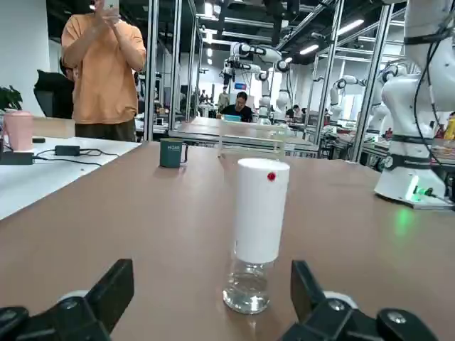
Please estimate the real-world length of the bottle at column 263, row 177, taking its longest visible dimension. Report lengths in cm.
19
What's the minimum gripper opening that fits around the bottle at column 263, row 177 (cm)?
5
Which lies at a shorter distance from the camera: the bottle at column 263, row 177 or the orange shirt?
bottle
Say how far the bottle at column 263, row 177 is from the orange shirt at column 104, row 96. Report lengths in cm.
161
